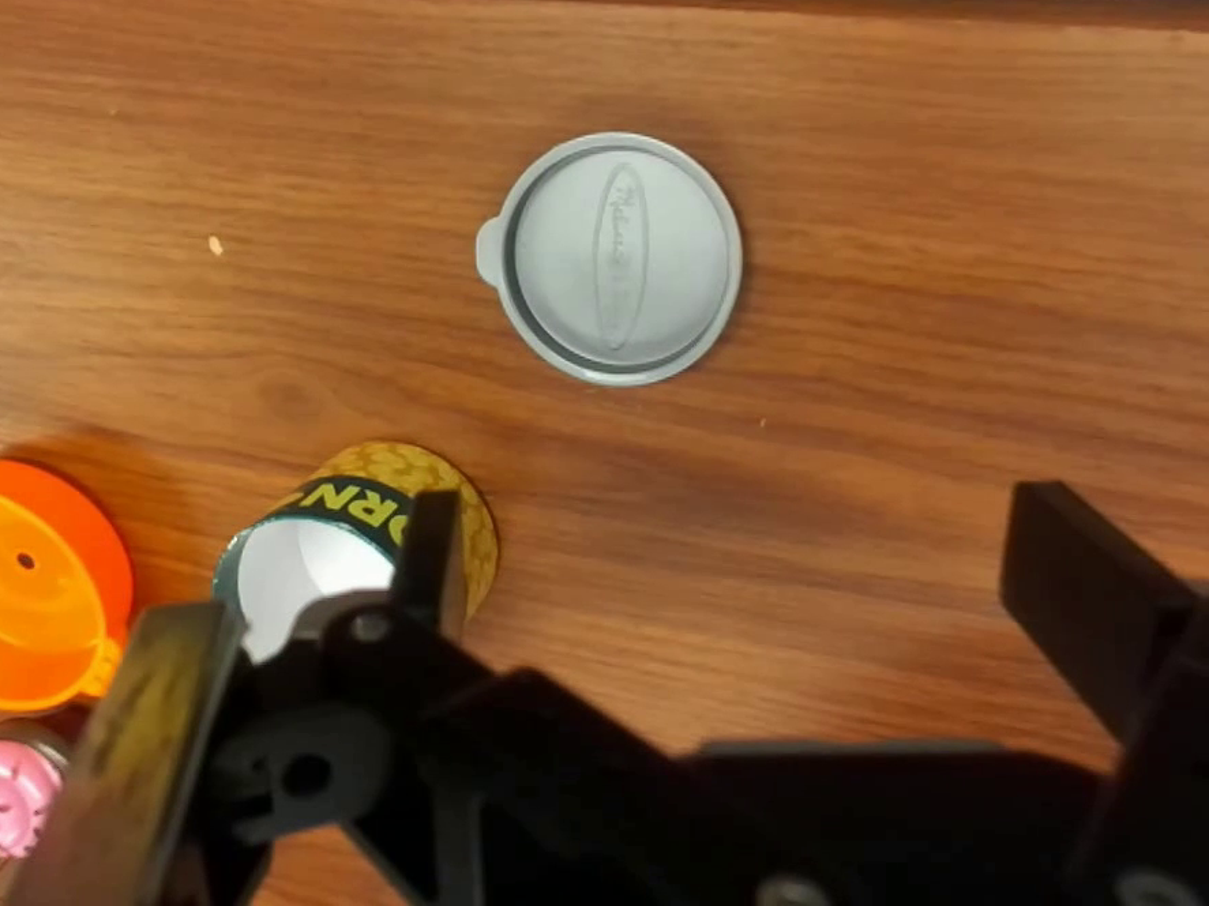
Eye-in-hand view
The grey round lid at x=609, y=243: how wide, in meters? It measures about 0.065 m.
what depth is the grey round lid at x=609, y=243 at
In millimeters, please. Somewhere near 261 mm.
